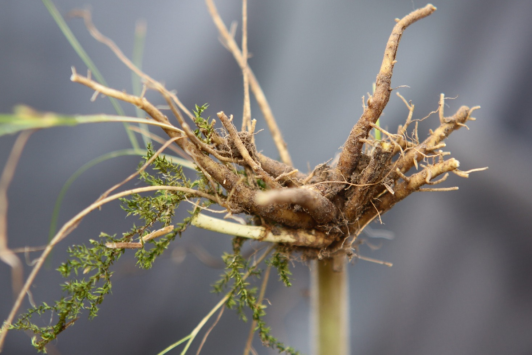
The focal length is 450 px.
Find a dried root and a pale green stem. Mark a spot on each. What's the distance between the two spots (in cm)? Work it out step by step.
Dried root: pixel (320, 189), depth ~ 12.9 cm
Pale green stem: pixel (262, 232), depth ~ 13.0 cm
Difference across the image ~ 2.1 cm
Depth difference = 13.0 - 12.9 = 0.1 cm
Straight-line distance = sqrt(difference across the image**2 + depth difference**2) = sqrt(2.1**2 + 0.1**2) = 2.1 cm
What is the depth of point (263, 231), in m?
0.130
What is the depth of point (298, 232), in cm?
13.2
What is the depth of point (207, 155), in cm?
12.2
